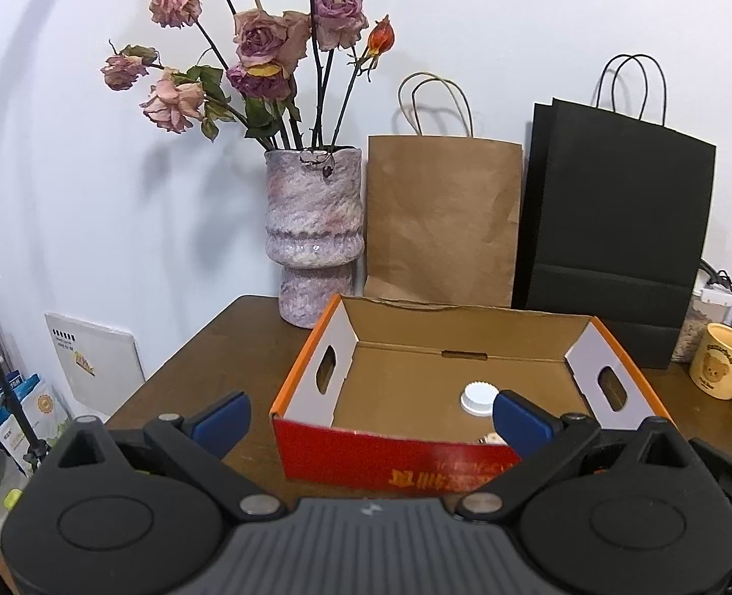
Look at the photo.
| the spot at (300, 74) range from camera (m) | 0.492 |
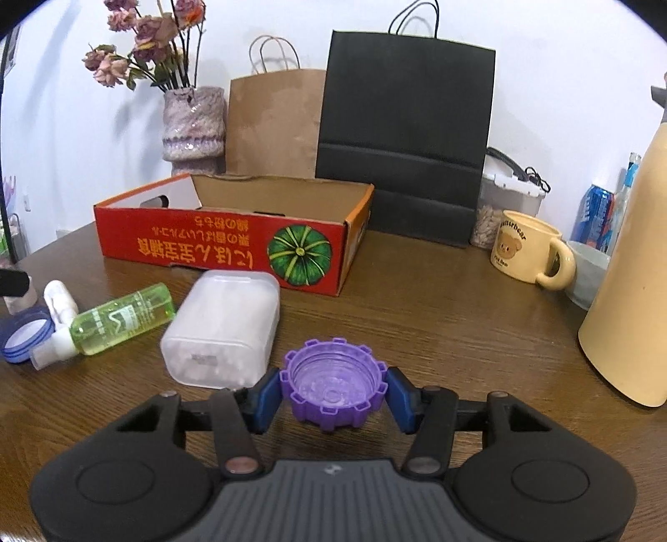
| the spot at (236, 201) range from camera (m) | 0.495 |
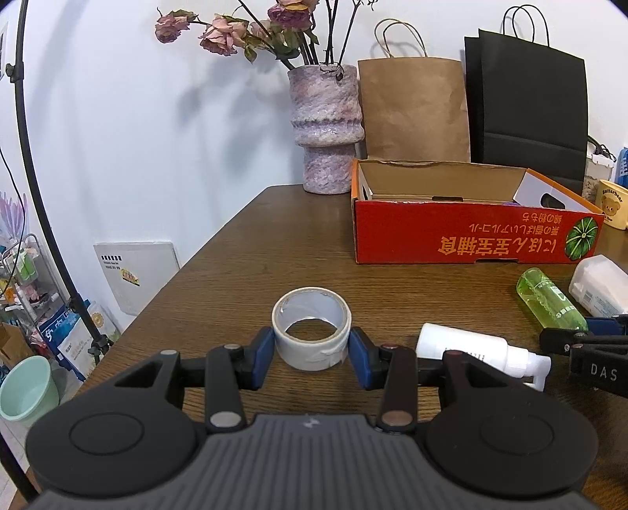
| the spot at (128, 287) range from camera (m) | 0.947 |
